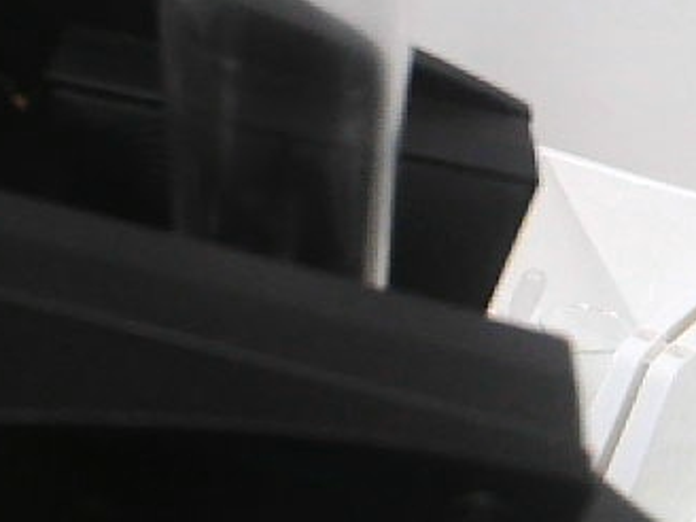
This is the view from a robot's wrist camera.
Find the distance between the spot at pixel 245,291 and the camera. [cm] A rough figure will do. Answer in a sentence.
Looking through the camera, the spot at pixel 245,291 is about 8 cm away.
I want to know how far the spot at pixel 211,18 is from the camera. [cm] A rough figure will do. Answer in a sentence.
The spot at pixel 211,18 is at a depth of 9 cm.
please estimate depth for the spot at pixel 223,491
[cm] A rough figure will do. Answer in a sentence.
The camera is separated from the spot at pixel 223,491 by 7 cm.
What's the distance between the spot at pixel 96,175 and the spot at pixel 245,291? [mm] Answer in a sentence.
In the real scene, the spot at pixel 96,175 and the spot at pixel 245,291 are separated by 57 mm, point to point.
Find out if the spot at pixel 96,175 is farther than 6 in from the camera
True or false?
false
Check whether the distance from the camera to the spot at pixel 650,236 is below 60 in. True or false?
true
